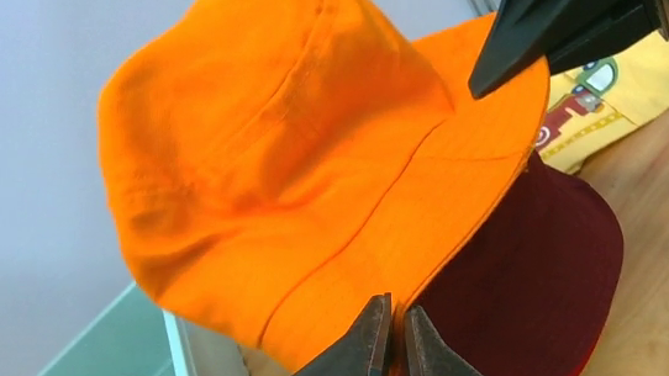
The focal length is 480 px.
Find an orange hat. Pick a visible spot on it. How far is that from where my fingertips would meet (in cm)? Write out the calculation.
Where the fingertips would meet: at (397, 310), depth ~ 14.9 cm
Orange hat: at (303, 159), depth ~ 19.2 cm
Ahead = object depth - fingertip depth = 19.2 - 14.9 = 4.3 cm
Right of the fingertips ~ -3.8 cm
Down from the fingertips ~ -5.5 cm
Total distance = sqrt(ahead**2 + right**2 + down**2) = sqrt(4.3**2 + (-3.8)**2 + (-5.5)**2) = 7.9 cm
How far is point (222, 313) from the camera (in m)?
0.17
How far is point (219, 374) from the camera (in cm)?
47.0
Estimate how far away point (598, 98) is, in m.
0.52
